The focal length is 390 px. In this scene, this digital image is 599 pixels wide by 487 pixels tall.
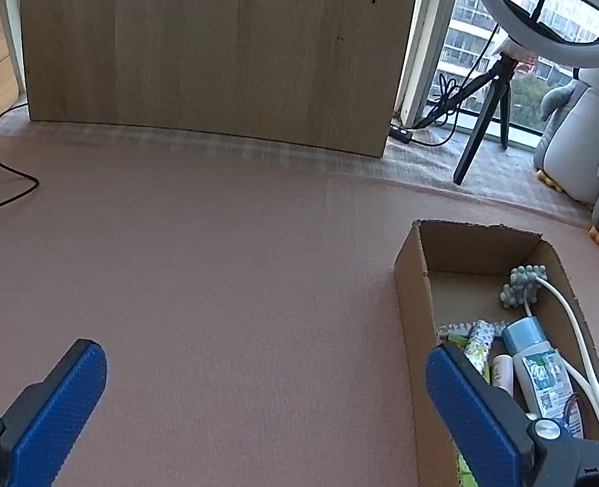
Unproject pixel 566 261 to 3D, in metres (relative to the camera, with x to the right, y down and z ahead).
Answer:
(0.366, 0.027, 0.437)

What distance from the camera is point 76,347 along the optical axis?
93 millimetres

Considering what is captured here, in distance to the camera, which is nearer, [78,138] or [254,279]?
[254,279]

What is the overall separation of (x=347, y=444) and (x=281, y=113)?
0.40 metres

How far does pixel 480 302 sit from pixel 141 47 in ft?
1.69

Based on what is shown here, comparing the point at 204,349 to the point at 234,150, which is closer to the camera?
the point at 204,349

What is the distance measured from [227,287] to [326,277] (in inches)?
3.71

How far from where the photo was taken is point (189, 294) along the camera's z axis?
0.34 meters

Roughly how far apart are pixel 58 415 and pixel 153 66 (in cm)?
49.4

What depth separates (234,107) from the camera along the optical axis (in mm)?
489

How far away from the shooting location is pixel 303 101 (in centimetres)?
48.1

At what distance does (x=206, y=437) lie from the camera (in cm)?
25.5

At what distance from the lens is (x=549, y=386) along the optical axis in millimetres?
260

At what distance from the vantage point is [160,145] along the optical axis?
0.48m

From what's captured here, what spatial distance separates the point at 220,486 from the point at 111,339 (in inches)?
5.98

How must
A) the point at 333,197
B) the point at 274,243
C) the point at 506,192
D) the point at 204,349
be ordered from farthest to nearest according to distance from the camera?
the point at 506,192
the point at 333,197
the point at 274,243
the point at 204,349

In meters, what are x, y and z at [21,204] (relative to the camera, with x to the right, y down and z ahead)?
(-0.333, -0.045, 0.378)

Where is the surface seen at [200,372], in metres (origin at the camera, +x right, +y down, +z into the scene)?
(-0.077, 0.104, 0.290)

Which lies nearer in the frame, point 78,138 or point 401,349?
point 401,349

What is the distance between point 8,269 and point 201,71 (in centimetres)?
34.0

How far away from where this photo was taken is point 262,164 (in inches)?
18.81

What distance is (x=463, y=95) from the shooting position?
1.684 ft

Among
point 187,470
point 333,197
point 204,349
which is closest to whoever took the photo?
point 187,470
